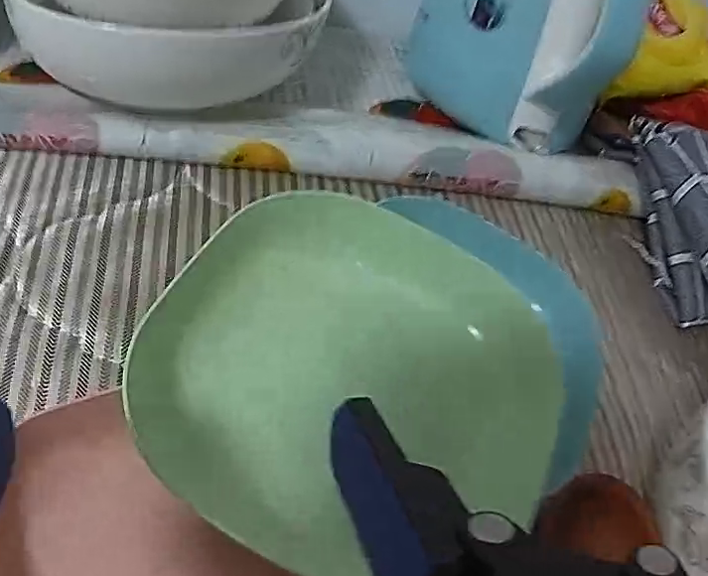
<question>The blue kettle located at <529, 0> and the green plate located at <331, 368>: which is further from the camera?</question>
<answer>blue kettle</answer>
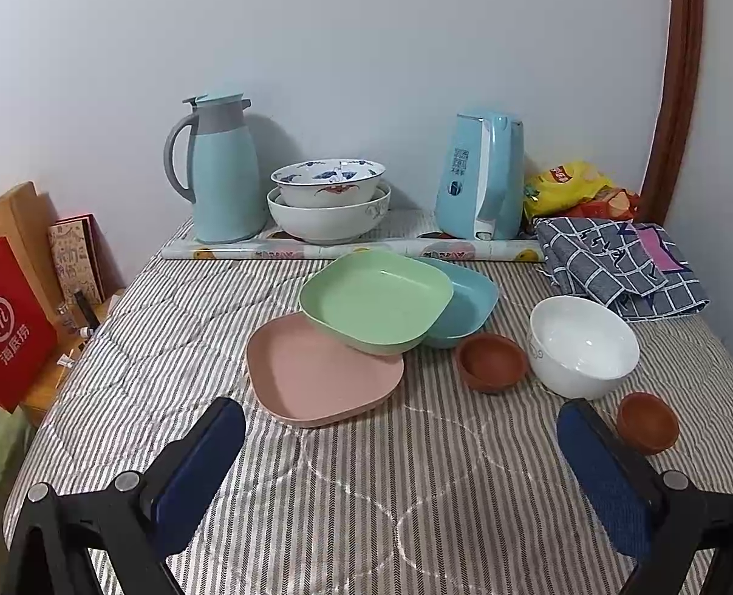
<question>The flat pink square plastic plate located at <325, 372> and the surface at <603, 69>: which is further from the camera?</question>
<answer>surface at <603, 69></answer>
